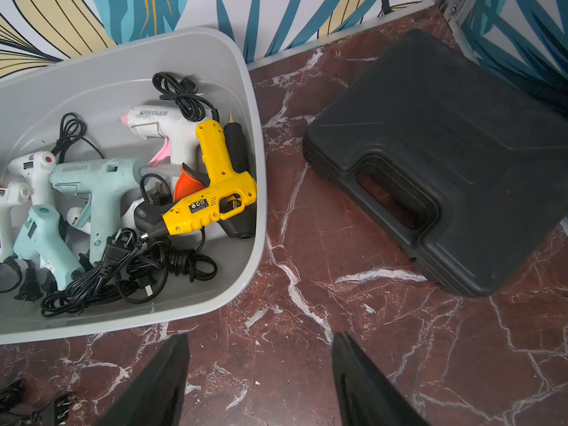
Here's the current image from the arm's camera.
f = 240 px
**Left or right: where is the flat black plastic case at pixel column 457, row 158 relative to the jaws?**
right

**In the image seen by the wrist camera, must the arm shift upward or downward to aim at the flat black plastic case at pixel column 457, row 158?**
up

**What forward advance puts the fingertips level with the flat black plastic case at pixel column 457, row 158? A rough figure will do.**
roughly 173 millimetres

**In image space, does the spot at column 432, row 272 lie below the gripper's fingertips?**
no

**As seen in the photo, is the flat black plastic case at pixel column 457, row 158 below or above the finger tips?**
above

